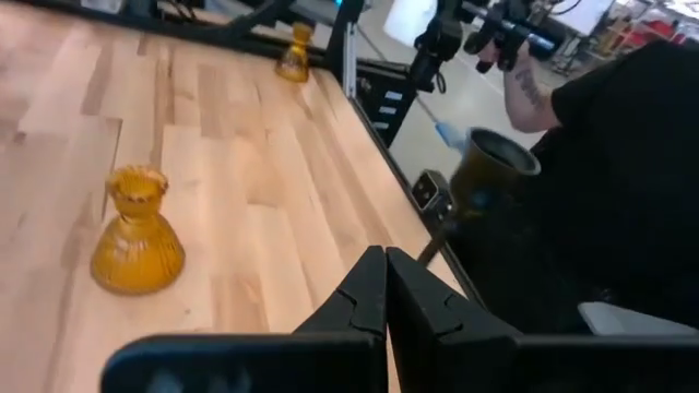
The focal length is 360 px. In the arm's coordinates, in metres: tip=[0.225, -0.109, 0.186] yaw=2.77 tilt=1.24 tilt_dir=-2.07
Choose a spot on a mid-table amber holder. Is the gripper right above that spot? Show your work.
Mid-table amber holder: pixel (137, 234)
Going straight down, the gripper lands: below the image
Gap right in the image ≈ -0.123 m
Gap up in the image ≈ 0.106 m
Image right, in the arm's axes = (cos(yaw), sin(yaw)) = (cos(2.77), sin(2.77)) = (-0.932, 0.363)
Image up, in the arm's axes = (-sin(yaw), cos(yaw)) = (-0.363, -0.932)
Move = gap right × image right + gap up × image up = -0.123 × (-0.932, 0.363) + 0.106 × (-0.363, -0.932) = (0.076, -0.143) m
Goal = tip + move = (0.225, -0.109) + (0.076, -0.143) = (0.301, -0.252) m
Length of the move = √(0.076² + (-0.143)²) = 0.162 m
Lined up (within 0.02 m)? 0.162 ≥ 0.02, so no
